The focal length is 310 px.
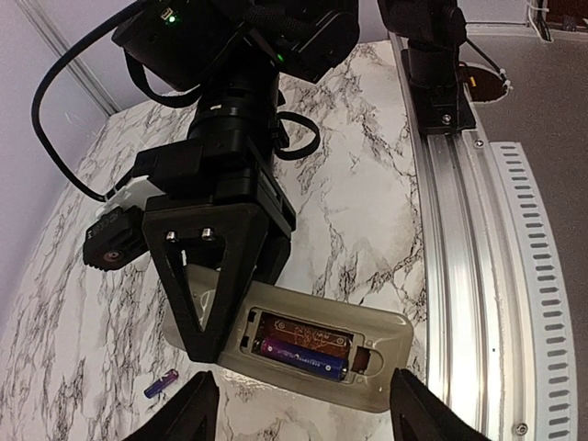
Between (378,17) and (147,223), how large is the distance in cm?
53.5

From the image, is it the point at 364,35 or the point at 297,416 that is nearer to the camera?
the point at 297,416

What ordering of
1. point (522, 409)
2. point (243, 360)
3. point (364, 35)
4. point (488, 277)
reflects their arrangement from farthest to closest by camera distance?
1. point (364, 35)
2. point (488, 277)
3. point (522, 409)
4. point (243, 360)

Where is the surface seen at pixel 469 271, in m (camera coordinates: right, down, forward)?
(0.142, 0.037, 0.232)

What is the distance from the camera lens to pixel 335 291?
0.262m

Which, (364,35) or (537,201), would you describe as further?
(364,35)

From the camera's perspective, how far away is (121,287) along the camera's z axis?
1.128 feet

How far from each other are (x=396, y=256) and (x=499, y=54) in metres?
0.383

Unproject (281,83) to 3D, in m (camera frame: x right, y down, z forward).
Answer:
(-0.030, -0.235, 0.471)

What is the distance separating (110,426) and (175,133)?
17.83 inches

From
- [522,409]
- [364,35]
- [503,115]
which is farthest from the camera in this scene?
[364,35]

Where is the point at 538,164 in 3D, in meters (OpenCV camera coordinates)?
(0.252, -0.065, 0.256)

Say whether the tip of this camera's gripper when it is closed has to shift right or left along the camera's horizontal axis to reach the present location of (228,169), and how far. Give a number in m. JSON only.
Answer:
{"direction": "left", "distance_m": 0.034}

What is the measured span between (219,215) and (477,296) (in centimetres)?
20.6

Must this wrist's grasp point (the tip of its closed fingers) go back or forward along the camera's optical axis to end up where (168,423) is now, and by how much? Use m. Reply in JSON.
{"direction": "back", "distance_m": 0.032}

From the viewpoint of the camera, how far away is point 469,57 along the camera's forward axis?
14.55 inches

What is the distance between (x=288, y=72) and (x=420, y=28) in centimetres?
17.1

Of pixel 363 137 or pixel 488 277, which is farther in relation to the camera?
pixel 363 137

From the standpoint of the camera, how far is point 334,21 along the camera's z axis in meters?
0.167

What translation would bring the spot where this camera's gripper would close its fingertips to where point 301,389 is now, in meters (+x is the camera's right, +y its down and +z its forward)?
(0.000, 0.022, 0.037)

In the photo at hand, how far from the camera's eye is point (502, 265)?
0.223 metres

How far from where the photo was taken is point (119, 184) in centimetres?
17.4

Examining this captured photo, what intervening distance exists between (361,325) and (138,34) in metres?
0.183

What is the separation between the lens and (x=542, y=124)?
27.8cm

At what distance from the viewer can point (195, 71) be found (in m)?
0.159

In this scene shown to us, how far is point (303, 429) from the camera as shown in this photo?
20.7 cm

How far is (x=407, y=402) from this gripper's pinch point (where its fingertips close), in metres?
0.035
